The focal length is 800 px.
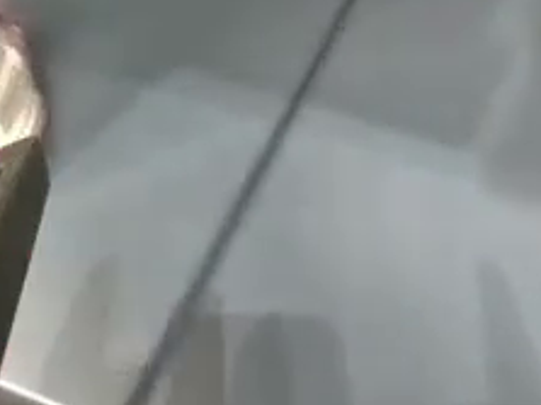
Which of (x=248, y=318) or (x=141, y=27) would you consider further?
(x=141, y=27)

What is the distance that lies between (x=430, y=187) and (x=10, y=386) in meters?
0.138

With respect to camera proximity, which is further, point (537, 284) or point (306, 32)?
point (306, 32)

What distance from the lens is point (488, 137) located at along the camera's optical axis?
0.265m

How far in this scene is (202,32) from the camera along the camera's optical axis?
29.5 cm

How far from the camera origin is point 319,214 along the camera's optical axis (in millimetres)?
245

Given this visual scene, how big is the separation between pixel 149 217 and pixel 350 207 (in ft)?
0.204

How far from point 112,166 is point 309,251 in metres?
0.070

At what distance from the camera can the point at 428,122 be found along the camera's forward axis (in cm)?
26.9

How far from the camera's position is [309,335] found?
220 mm

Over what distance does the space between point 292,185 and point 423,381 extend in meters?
0.075

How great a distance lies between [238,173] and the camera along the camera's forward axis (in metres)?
0.255

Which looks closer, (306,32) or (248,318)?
(248,318)

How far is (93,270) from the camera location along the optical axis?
0.233 metres

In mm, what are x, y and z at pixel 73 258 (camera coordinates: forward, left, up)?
(236, 58, -16)

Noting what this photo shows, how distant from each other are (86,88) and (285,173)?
79mm

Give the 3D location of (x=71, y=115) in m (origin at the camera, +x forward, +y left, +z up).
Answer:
(0.271, 0.067, 0.030)

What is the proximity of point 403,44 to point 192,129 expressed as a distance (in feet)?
0.284

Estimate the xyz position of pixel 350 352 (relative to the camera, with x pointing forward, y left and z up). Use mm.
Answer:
(217, -22, -41)

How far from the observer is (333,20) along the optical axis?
0.298 metres

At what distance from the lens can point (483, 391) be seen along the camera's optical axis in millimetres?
211
